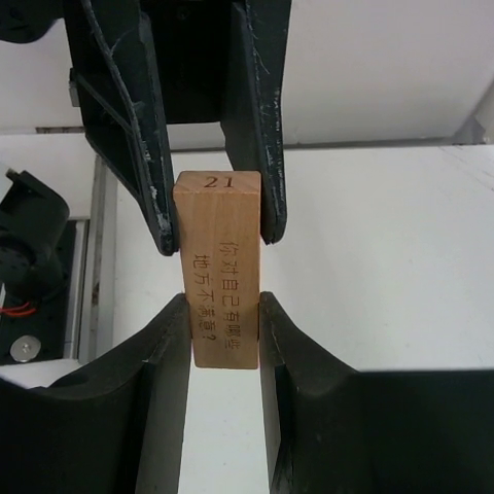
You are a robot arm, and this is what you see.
width check, the numbered tan block vs 0.05 metres: is it wider No.
Say the depth of the numbered tan block. (in metres) Leave out the unit. 0.118
